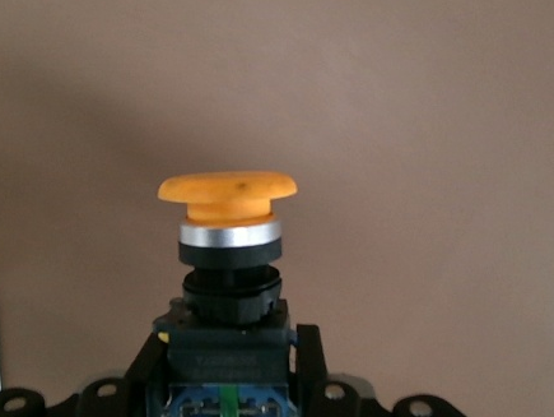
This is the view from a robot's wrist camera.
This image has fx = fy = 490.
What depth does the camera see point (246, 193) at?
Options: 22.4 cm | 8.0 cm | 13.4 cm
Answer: 13.4 cm
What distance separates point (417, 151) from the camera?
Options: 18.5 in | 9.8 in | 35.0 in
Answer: 18.5 in
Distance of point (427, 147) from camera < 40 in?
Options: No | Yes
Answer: Yes
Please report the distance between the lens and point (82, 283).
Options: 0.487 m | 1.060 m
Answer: 0.487 m
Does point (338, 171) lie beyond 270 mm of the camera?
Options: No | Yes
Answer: Yes
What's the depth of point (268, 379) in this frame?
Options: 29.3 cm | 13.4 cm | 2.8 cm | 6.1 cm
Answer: 13.4 cm
